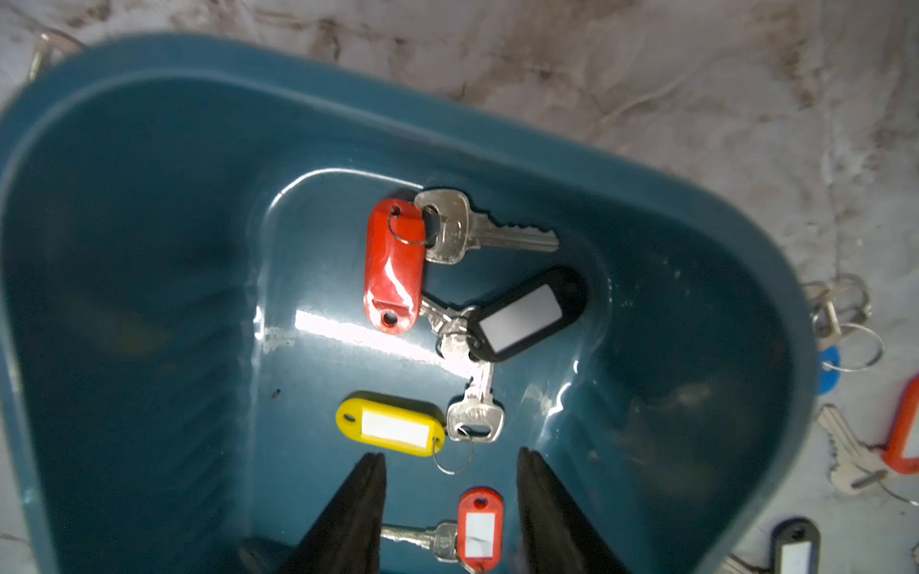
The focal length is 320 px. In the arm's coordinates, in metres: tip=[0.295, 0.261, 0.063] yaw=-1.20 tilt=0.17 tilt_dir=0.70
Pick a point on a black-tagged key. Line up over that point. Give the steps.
Black-tagged key: at (543, 305)
Going straight down, the gripper lands at: (461, 382)
Error right in the picture ≈ 0.031 m
Error up in the picture ≈ 0.035 m
Picture right, in the arm's axes = (cos(yaw), sin(yaw)) = (cos(-1.20), sin(-1.20)) = (0.362, -0.932)
Picture up, in the arm's axes = (-sin(yaw), cos(yaw)) = (0.932, 0.362)
Move = error right × picture right + error up × picture up = 0.031 × (0.362, -0.932) + 0.035 × (0.932, 0.362) = (0.044, -0.016) m
Target = tip + move = (0.295, 0.261) + (0.044, -0.016) = (0.339, 0.245) m
Length of the move = √(0.044² + (-0.016)²) = 0.047 m
Lined up before the move (within 0.02 m)? 0.047 ≥ 0.02, so no
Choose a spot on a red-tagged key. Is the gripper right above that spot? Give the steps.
Red-tagged key: at (480, 521)
Going straight down, the gripper lands at: (461, 382)
Error right in the picture ≈ 0.011 m
Error up in the picture ≈ -0.072 m
Picture right, in the arm's axes = (cos(yaw), sin(yaw)) = (cos(-1.20), sin(-1.20)) = (0.362, -0.932)
Picture up, in the arm's axes = (-sin(yaw), cos(yaw)) = (0.932, 0.362)
Move = error right × picture right + error up × picture up = 0.011 × (0.362, -0.932) + (-0.072) × (0.932, 0.362) = (-0.063, -0.036) m
Target = tip + move = (0.295, 0.261) + (-0.063, -0.036) = (0.232, 0.225) m
Length of the move = √((-0.063)² + (-0.036)²) = 0.073 m
Lined up (within 0.02 m)? 0.073 ≥ 0.02, so no
